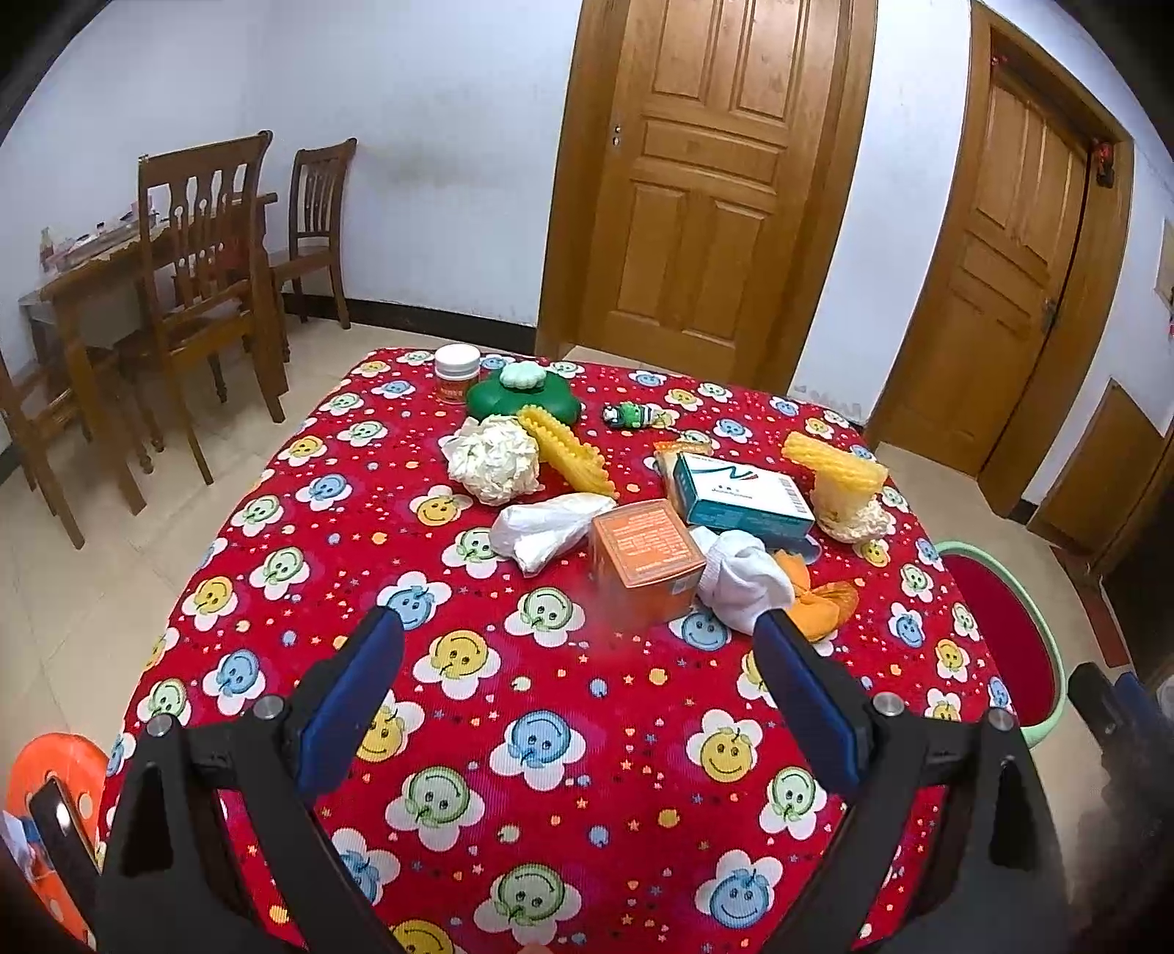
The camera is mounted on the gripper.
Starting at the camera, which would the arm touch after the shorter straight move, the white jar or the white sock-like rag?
the white sock-like rag
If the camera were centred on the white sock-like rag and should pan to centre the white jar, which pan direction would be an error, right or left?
right
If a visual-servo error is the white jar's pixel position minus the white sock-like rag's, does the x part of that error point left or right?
left
